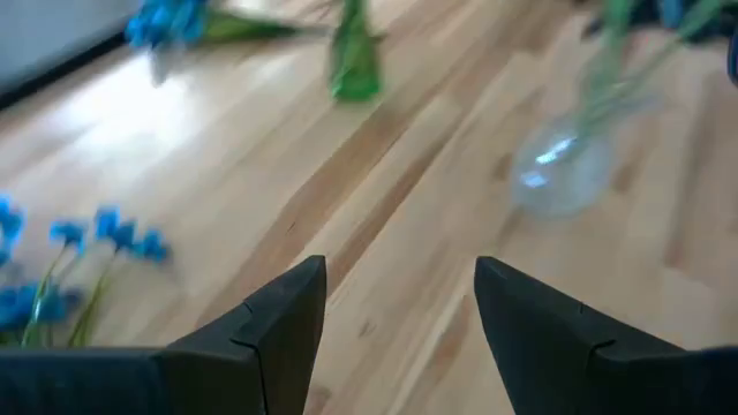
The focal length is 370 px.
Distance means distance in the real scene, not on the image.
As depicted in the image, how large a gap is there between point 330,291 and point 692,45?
60.4 centimetres

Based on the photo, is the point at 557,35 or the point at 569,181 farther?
the point at 557,35

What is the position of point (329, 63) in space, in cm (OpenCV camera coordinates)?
(-5.3, -18.4, 46.6)

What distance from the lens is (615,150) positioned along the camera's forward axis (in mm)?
404

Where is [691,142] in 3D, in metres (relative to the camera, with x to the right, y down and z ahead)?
(0.358, -0.078, 0.414)

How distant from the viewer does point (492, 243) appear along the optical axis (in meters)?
0.334

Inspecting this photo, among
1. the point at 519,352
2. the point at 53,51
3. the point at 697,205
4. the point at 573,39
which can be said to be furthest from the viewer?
the point at 573,39

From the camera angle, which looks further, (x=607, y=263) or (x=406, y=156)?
(x=406, y=156)

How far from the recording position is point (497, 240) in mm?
336

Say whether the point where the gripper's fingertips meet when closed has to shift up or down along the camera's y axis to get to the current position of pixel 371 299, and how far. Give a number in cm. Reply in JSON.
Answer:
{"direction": "down", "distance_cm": 5.2}

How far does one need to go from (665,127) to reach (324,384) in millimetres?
461

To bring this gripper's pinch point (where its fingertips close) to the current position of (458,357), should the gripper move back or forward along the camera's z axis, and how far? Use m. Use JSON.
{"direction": "forward", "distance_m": 0.170}

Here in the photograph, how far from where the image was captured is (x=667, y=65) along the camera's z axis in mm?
492

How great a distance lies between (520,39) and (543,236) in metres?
0.313

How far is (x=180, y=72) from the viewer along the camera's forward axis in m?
0.447

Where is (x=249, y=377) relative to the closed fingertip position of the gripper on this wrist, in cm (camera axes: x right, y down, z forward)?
(-2.8, 0.5, -5.5)

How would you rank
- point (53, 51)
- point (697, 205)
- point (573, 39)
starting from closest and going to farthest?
1. point (697, 205)
2. point (53, 51)
3. point (573, 39)

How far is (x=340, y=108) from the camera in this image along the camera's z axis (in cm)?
42.2

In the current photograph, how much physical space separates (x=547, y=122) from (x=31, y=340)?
0.511 m

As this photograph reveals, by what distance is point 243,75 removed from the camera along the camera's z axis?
0.448 meters

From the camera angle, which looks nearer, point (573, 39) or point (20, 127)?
point (20, 127)

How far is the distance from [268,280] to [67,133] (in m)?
0.283

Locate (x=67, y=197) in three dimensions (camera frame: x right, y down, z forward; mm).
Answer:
(-283, -13, 344)

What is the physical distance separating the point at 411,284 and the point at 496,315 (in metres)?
0.221

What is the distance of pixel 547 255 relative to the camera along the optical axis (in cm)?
33.0

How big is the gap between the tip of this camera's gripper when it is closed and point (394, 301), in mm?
200

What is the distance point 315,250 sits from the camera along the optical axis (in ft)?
1.064
